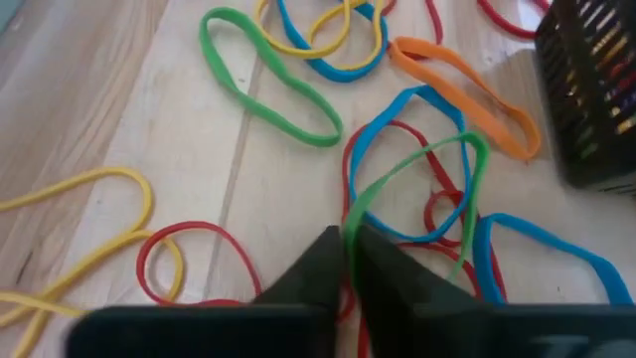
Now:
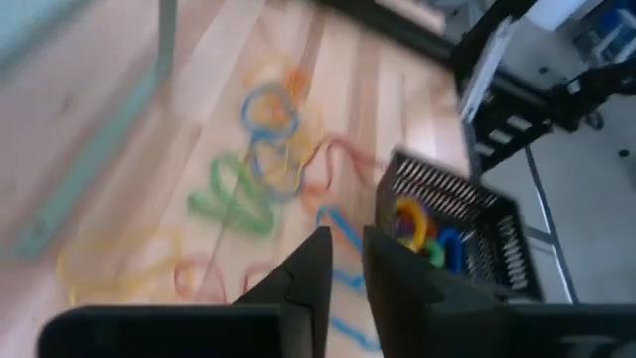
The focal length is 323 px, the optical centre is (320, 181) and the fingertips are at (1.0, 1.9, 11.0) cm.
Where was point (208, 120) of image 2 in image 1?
out of view
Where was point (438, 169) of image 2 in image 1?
out of view
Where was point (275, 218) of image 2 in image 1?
[343, 120]
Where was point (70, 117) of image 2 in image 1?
out of view
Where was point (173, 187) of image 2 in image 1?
[128, 87]
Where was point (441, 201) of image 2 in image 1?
out of view
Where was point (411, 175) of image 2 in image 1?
out of view
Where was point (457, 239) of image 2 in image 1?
out of view
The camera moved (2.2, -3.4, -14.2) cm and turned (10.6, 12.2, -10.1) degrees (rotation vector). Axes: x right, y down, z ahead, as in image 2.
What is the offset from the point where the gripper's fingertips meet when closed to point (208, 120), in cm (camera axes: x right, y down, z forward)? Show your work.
Same point in image 1: out of view, so can't triangulate
Depth by eye ≈ 29.9 cm
Right of the camera = (x − centre x) × depth ÷ focal length = (208 − 320) × 29.9 ÷ 323 = -10.4 cm
Down from the camera = (y − centre y) × depth ÷ focal length = (120 − 181) × 29.9 ÷ 323 = -5.6 cm
From the fingertips = (right, down, depth) − fingertips = (-10.4, -5.6, 29.9) − (1.0, 1.9, 11.0) = (-11.4, -7.5, 18.9) cm
Between the fingers? no
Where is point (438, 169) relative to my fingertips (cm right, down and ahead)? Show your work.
Same point in image 1: out of view, so can't triangulate
Depth by eye ≈ 31.1 cm
Right of the camera = (x − centre x) × depth ÷ focal length = (438 − 320) × 31.1 ÷ 323 = 11.4 cm
Down from the camera = (y − centre y) × depth ÷ focal length = (169 − 181) × 31.1 ÷ 323 = -1.2 cm
From the fingertips = (right, down, depth) − fingertips = (11.4, -1.2, 31.1) − (1.0, 1.9, 11.0) = (10.4, -3.1, 20.1) cm
Between the fingers? no
